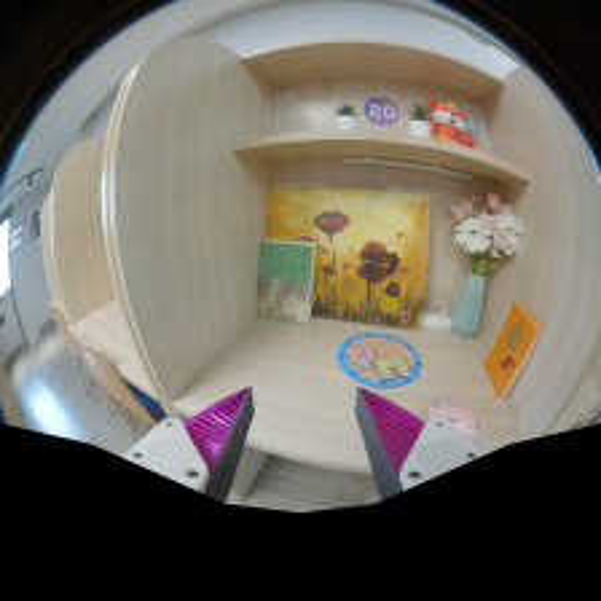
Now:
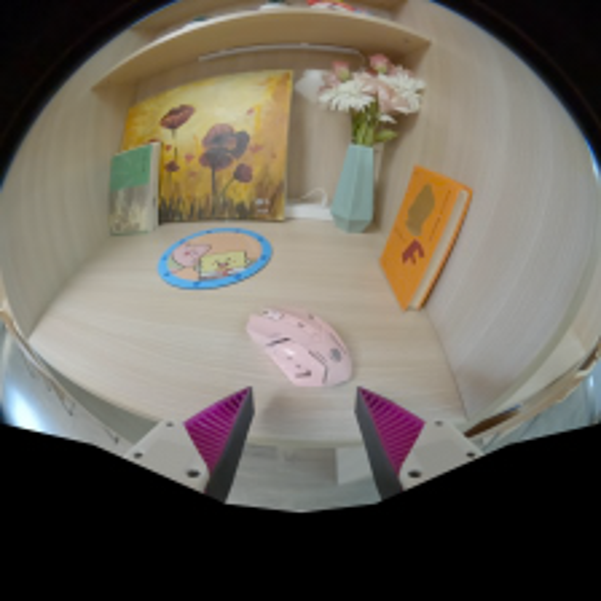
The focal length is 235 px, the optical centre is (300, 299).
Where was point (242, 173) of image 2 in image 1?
[392, 289]
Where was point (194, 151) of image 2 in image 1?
[352, 262]
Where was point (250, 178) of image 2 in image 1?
[398, 294]
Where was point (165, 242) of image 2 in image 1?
[329, 339]
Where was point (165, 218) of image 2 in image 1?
[318, 313]
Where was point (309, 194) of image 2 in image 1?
[433, 305]
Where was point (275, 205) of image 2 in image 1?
[414, 317]
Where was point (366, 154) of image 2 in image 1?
[480, 282]
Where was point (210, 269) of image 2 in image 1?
[386, 372]
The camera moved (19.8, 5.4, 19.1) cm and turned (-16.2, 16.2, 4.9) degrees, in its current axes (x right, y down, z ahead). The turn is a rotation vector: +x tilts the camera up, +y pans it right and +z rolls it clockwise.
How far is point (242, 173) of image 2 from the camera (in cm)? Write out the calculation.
In image 1: (392, 289)
Lens distortion: too large to triangulate
Estimated depth ~ 46.1 cm
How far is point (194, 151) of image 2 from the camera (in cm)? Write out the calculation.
In image 1: (352, 262)
Lens distortion: too large to triangulate
Estimated depth ~ 43.2 cm
